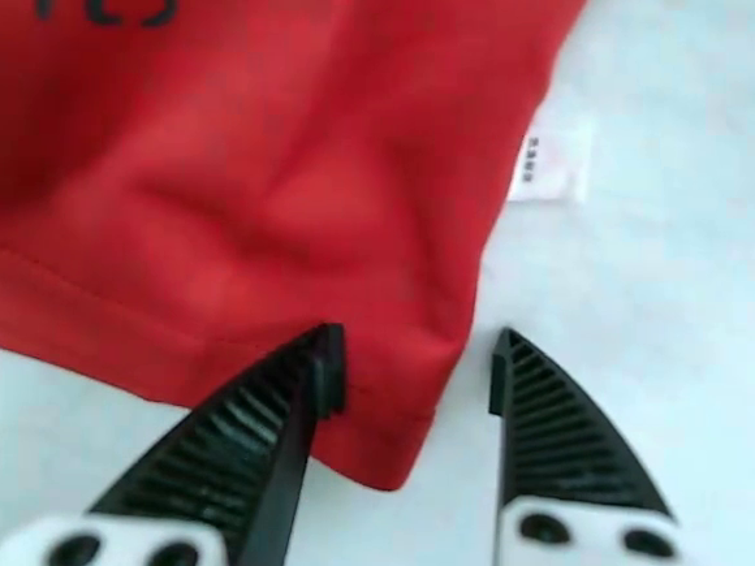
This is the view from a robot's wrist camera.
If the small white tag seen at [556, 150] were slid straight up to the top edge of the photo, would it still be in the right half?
yes
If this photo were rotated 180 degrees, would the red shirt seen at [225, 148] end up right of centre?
yes
